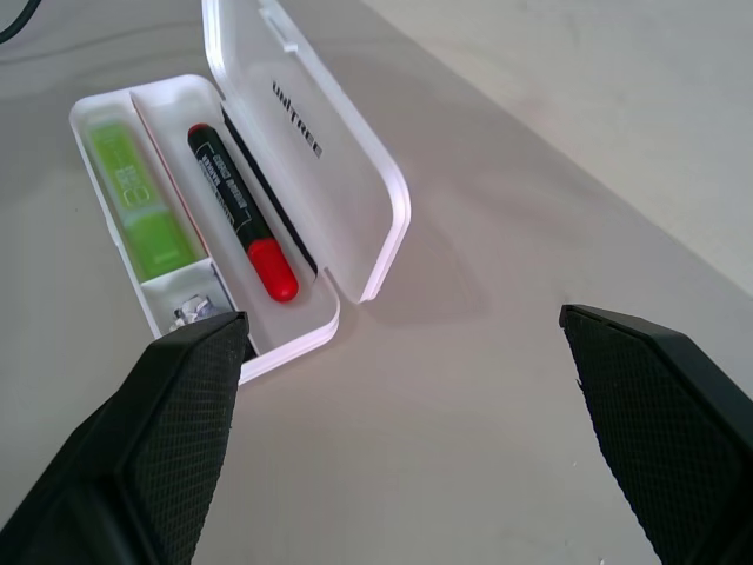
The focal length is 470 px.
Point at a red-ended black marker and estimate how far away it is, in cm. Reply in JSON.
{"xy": [260, 244], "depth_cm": 24.4}
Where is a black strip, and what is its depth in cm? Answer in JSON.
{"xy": [228, 123], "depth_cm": 28.8}
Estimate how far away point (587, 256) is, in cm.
29.9
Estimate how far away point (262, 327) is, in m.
0.24
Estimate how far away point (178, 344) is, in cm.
7.6
